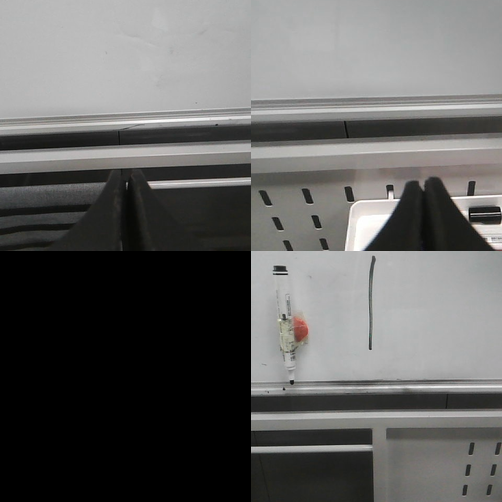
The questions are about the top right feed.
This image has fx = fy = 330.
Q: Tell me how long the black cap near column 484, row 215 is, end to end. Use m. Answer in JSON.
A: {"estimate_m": 0.033}
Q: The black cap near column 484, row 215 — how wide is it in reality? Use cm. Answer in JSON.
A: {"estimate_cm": 1.8}
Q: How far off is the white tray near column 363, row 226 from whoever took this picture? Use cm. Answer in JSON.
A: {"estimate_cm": 32.4}
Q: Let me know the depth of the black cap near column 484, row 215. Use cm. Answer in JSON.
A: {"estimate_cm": 33.3}
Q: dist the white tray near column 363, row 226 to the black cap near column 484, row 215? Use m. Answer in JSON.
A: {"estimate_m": 0.120}
